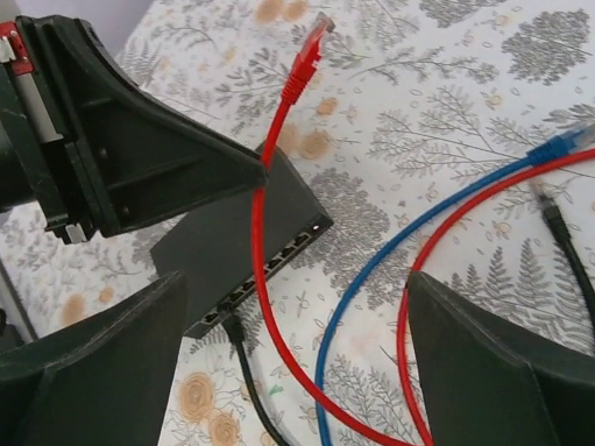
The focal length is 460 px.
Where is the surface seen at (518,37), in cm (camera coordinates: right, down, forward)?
(16.7, -14.0, 34.1)

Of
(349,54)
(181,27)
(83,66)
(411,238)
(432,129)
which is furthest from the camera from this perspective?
(181,27)

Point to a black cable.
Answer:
[236, 334]

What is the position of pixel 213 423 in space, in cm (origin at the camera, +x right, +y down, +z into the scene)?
(-6.7, 16.1, 36.6)

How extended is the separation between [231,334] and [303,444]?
9.9 centimetres

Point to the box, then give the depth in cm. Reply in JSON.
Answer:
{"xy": [233, 245], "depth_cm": 38.5}

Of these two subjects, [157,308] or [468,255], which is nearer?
[157,308]

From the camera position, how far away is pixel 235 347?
1.189ft

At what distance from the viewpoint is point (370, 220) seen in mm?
354

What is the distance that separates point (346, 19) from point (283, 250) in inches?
9.43

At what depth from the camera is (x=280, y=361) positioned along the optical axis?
1.160ft

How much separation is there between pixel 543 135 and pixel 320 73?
0.692ft

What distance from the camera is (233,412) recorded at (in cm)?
36.0

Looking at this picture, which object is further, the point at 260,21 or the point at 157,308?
the point at 260,21

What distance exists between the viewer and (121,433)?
3.77 inches

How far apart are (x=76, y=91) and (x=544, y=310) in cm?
27.9

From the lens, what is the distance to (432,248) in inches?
12.59

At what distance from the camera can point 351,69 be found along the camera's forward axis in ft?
1.37

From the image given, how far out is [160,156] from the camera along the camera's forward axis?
0.739 feet
